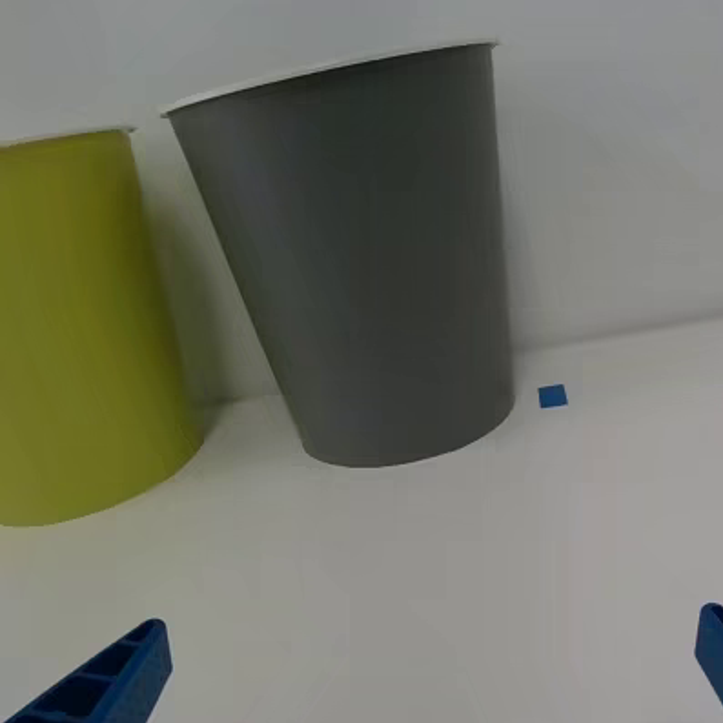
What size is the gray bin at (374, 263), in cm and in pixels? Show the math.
Actual size ≈ 23.1 cm
Edges: (325, 65), (400, 463)
Size in the image = √((400 - 325)² + (463 - 65)²) = 405 px
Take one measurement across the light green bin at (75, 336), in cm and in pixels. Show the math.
Actual size ≈ 24.2 cm
Edges: (110, 130), (110, 507)
Size in the image = 507 - 130 = 377 px
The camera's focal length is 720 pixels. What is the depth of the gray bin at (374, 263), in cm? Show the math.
Depth = focal length × actual size / size in the image = 720 × 23.1 / 405 = 41.1 cm
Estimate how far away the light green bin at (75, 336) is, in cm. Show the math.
Depth = focal length × actual size / size in the image = 720 × 24.2 / 377 = 46.2 cm
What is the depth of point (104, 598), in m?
0.378
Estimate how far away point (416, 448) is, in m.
0.455
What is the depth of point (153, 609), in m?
0.360
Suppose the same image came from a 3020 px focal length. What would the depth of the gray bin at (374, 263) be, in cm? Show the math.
Depth = focal length × actual size / size in the image = 3020 × 23.1 / 405 = 172.3 cm
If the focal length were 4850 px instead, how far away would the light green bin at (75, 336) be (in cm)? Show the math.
Depth = focal length × actual size / size in the image = 4850 × 24.2 / 377 = 311.3 cm
